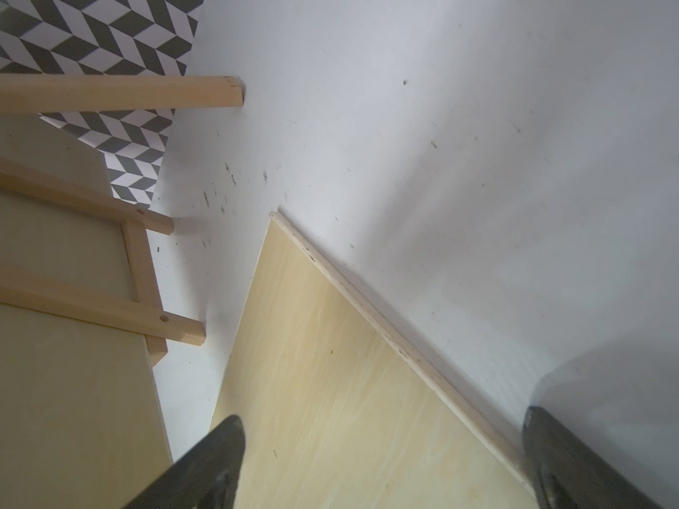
Q: Depth reading at point <283, 222> (m)?
A: 0.18m.
Q: Depth reading at point <444, 74> (m)?
A: 0.11m.
Q: Depth reading at point <634, 474> (m)?
A: 0.07m.
Q: Depth reading at point <123, 373> (m)?
A: 0.22m.
Q: Depth reading at point <637, 230> (m)?
A: 0.07m.
